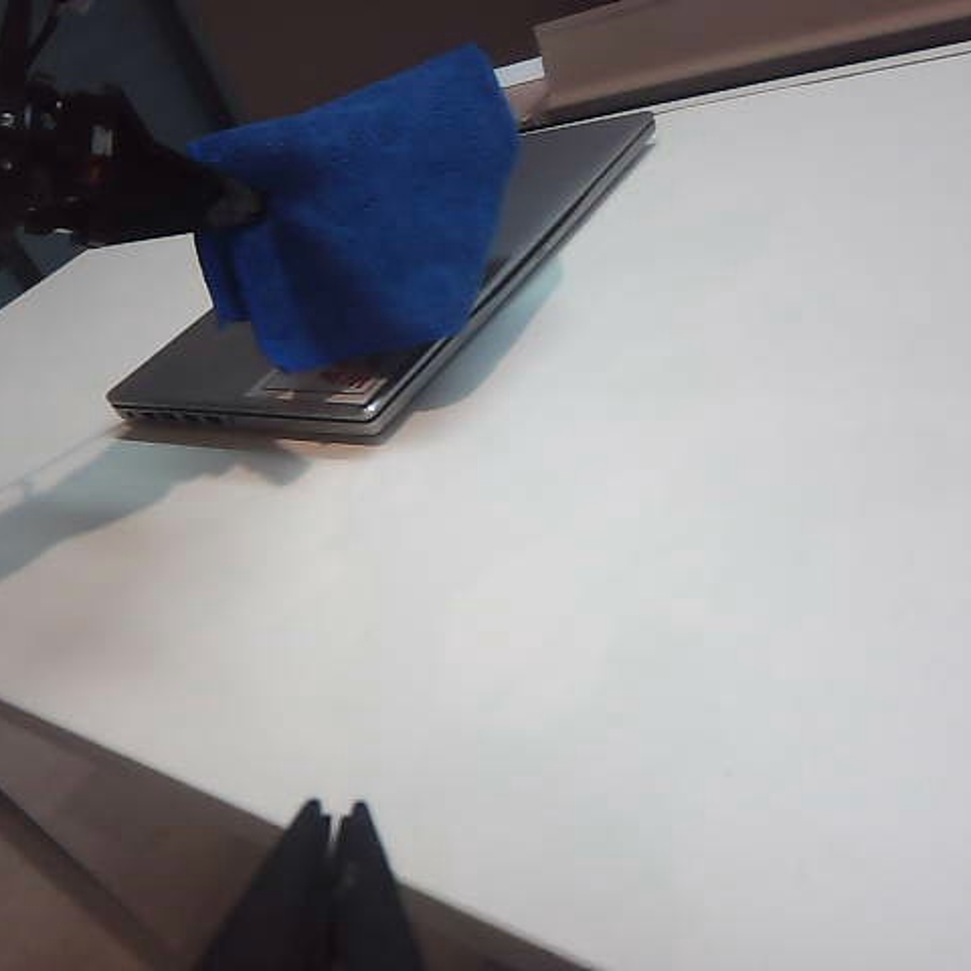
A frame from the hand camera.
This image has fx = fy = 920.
<question>If the arm carries something sideways from the blue rag to the laptop, which direction does it move across the picture, left or right?</question>
<answer>Left</answer>
<question>Which side of the blue rag, right or left in the camera view, faces away from the laptop?</question>
<answer>Right</answer>
<question>Using the usual image convention with the origin at the top-left corner, which has a smaller row index: the blue rag or the laptop?</question>
<answer>The blue rag</answer>
